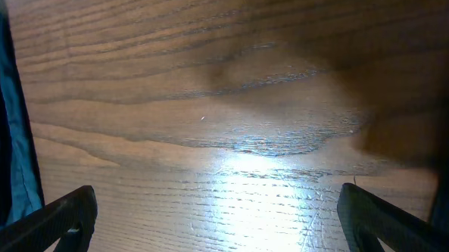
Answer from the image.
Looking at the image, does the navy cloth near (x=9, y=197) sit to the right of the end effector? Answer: No.
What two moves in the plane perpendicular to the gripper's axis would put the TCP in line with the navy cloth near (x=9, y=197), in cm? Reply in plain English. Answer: Shift 21.4 cm to the left and 11.2 cm down.
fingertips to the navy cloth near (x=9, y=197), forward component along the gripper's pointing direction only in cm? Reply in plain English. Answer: 12.0 cm or so.
